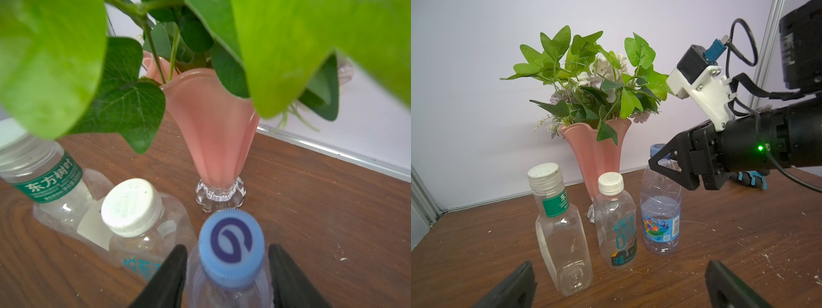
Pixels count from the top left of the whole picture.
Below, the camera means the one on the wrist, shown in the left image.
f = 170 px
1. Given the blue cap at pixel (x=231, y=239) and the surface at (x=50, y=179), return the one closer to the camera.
The blue cap at pixel (x=231, y=239)
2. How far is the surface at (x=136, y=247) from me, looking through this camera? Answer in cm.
15.8 centimetres
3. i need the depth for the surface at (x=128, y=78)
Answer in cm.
11.3 centimetres
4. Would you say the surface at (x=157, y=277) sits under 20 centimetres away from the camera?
Yes
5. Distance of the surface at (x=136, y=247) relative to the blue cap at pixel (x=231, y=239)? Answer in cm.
10.9 centimetres
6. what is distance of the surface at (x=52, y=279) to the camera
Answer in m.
0.263 metres
